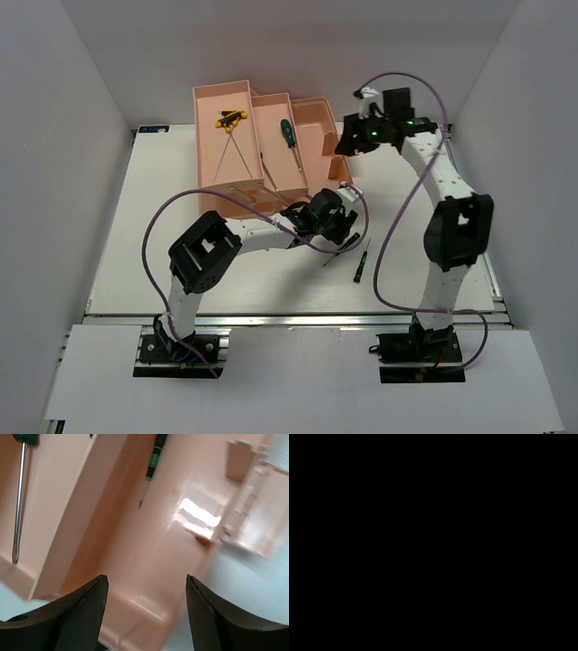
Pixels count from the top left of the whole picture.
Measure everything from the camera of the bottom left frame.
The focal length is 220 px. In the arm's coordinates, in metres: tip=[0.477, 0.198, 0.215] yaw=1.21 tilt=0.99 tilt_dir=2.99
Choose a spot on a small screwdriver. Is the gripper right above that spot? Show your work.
Small screwdriver: pixel (158, 446)
Going straight down, the gripper lands at: (188, 575)
Error right in the picture ≈ -0.044 m
Error up in the picture ≈ 0.205 m
Picture right, in the arm's axes = (cos(yaw), sin(yaw)) = (cos(1.21), sin(1.21)) = (0.353, 0.936)
Picture up, in the arm's axes = (-sin(yaw), cos(yaw)) = (-0.936, 0.353)
Move = error right · picture right + error up · picture up = -0.044 · (0.353, 0.936) + 0.205 · (-0.936, 0.353) = (-0.207, 0.031) m
Goal = tip + move = (0.477, 0.198) + (-0.207, 0.031) = (0.270, 0.229) m
Distance to move = √((-0.207)² + 0.031²) = 0.209 m
Lined up (within 0.02 m)? 0.209 ≥ 0.02, so no
